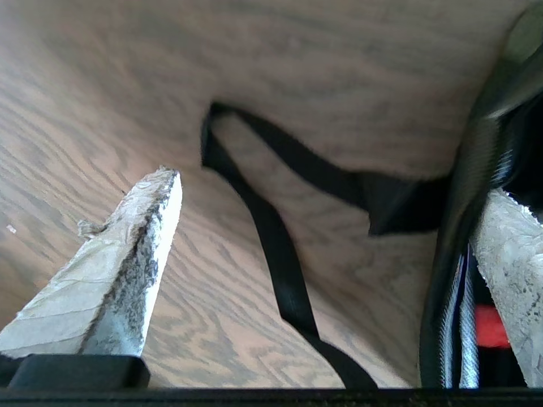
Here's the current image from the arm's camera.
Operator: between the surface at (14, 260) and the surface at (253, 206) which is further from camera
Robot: The more distant is the surface at (14, 260).
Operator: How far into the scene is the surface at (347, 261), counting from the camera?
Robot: Around 286 millimeters.
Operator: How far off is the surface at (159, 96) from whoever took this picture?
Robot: I'd estimate 299 millimeters.
